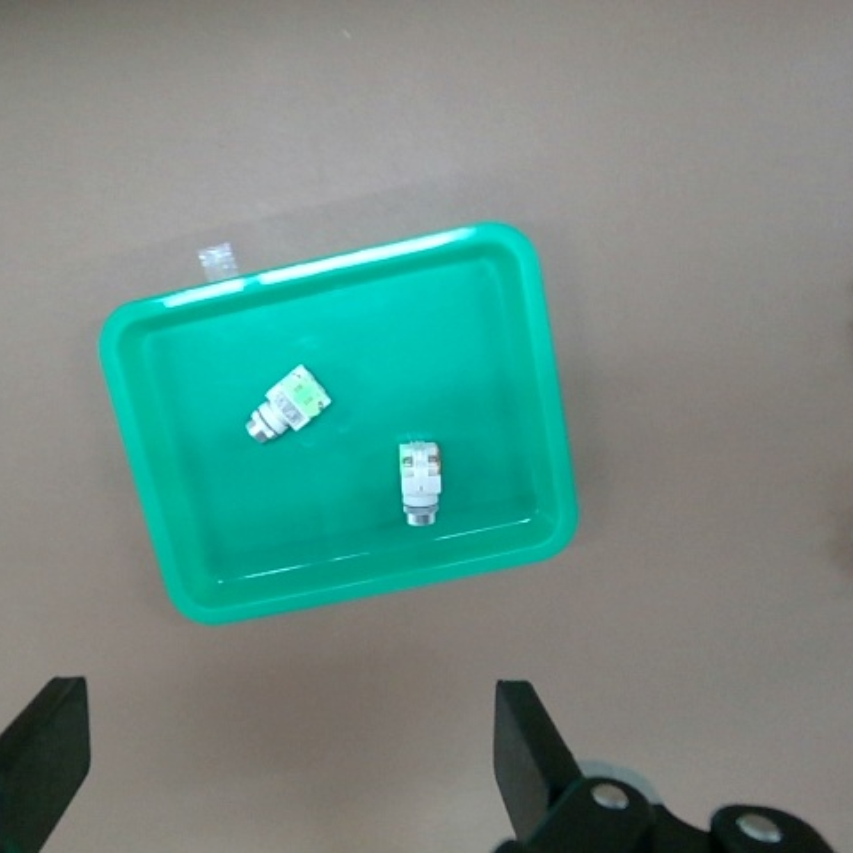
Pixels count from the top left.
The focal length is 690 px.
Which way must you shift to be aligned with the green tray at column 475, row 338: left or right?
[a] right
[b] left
a

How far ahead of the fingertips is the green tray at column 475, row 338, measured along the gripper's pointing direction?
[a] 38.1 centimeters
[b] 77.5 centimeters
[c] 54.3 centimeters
a

